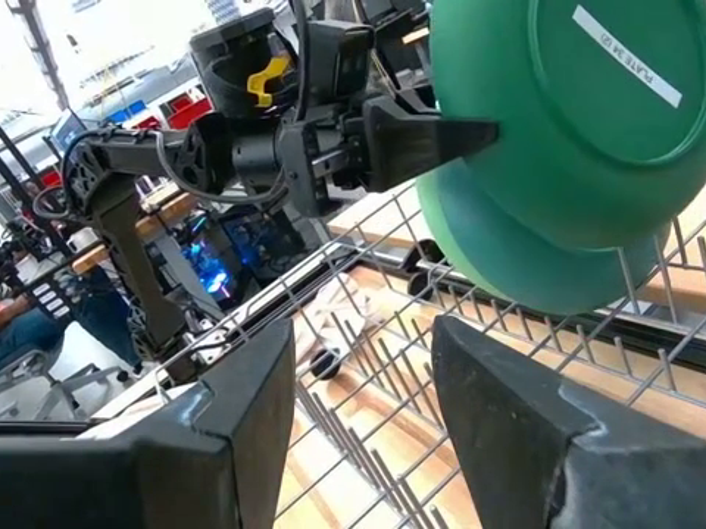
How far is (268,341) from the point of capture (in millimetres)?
92

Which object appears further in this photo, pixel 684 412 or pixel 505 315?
pixel 505 315

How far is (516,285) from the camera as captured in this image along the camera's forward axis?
41.5cm

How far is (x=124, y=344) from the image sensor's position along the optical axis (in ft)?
8.708

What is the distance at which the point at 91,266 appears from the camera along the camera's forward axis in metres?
2.307

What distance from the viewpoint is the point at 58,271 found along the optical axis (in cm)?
230.5

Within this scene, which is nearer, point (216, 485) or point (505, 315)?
point (216, 485)

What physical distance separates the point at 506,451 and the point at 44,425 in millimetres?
865

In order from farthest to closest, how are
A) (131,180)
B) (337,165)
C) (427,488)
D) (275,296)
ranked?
(275,296) → (131,180) → (427,488) → (337,165)

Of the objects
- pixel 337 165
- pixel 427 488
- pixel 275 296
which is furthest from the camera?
pixel 275 296

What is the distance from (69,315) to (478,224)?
100.74 inches

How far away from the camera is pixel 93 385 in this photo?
9.231 feet

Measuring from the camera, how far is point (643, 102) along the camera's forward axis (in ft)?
1.079

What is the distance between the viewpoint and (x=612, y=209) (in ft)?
1.063

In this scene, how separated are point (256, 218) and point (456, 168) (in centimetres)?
303.4

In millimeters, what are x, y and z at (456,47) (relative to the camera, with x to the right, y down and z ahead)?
(64, -136, 303)

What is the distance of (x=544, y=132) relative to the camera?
0.304m

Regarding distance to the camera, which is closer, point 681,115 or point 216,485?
point 216,485

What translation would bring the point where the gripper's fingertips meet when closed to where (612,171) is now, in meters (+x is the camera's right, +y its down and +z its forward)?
(0.163, -0.078, 0.206)

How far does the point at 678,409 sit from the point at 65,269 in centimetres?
260.2

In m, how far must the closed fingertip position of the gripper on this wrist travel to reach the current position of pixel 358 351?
0.560

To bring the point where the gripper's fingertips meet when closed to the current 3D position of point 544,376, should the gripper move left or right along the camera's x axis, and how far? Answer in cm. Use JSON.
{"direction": "right", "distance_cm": 2.8}

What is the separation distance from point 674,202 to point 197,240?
3.190 meters

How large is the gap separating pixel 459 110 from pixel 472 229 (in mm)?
118

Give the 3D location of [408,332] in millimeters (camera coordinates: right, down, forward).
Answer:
(73, 92, 648)

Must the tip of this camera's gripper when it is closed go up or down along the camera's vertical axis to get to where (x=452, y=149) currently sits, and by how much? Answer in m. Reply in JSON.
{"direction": "up", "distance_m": 0.093}

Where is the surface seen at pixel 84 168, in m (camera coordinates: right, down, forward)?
(-0.314, -0.113, 0.533)
